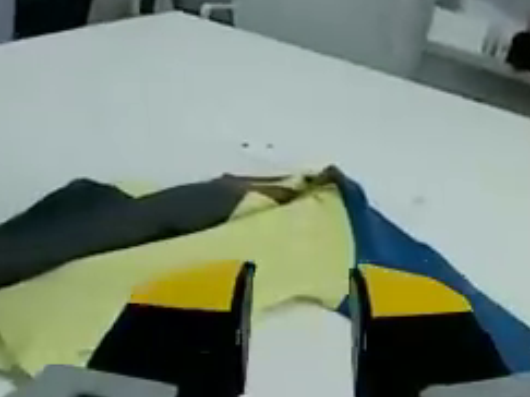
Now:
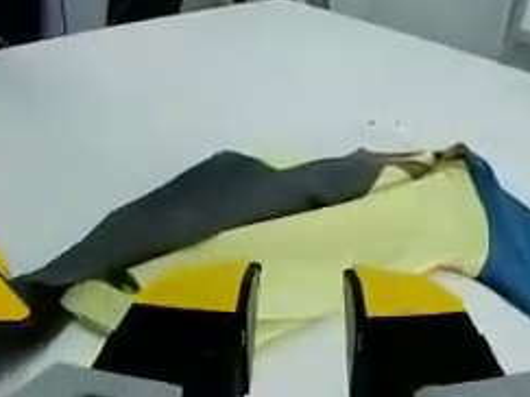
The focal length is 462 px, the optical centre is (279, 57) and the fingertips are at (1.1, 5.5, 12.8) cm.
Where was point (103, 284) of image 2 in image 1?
out of view
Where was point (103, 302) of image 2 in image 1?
out of view
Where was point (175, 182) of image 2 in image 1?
[32, 210]
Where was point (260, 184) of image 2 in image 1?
[115, 212]
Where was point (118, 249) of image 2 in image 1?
out of view
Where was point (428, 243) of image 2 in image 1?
[287, 272]
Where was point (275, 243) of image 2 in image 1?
[124, 273]
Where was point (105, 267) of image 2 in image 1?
out of view
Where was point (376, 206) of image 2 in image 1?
[235, 233]
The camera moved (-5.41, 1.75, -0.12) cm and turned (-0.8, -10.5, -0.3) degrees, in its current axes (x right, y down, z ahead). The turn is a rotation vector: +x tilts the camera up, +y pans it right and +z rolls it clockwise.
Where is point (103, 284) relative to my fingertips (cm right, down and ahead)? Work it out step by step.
In image 1: out of view, so can't triangulate
Depth ~ 24.0 cm
Right of the camera ~ -10.6 cm
Down from the camera ~ 13.7 cm
From the fingertips = (right, down, depth) - fingertips = (-10.6, 13.7, 24.0) - (1.1, 5.5, 12.8) = (-11.7, 8.2, 11.2) cm
If I closed now, would that point be between the fingertips? no
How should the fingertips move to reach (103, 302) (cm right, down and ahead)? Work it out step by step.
In image 1: out of view, so can't triangulate
Depth ~ 23.2 cm
Right of the camera ~ -10.4 cm
Down from the camera ~ 14.5 cm
From the fingertips = (right, down, depth) - fingertips = (-10.4, 14.5, 23.2) - (1.1, 5.5, 12.8) = (-11.5, 9.0, 10.4) cm
If I closed now, would that point be between the fingertips? no
